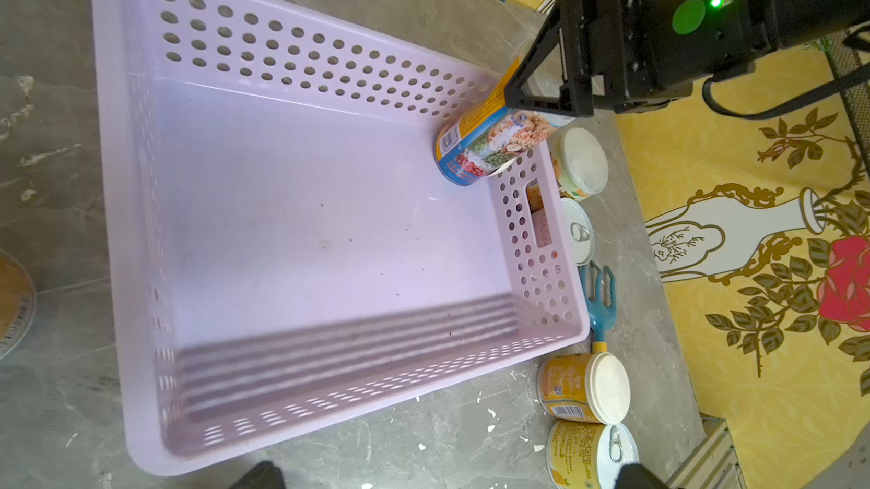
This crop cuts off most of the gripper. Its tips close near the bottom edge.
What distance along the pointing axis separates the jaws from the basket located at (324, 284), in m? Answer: about 0.196 metres
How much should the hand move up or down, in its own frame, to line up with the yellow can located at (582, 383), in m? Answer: down by 0.153 metres
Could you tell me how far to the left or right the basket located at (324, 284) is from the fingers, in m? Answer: left by 0.098 metres
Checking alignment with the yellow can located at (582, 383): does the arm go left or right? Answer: right
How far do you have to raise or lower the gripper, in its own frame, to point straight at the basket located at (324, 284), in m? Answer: down by 0.042 metres
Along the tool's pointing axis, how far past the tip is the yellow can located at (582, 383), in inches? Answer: about 8.2 inches
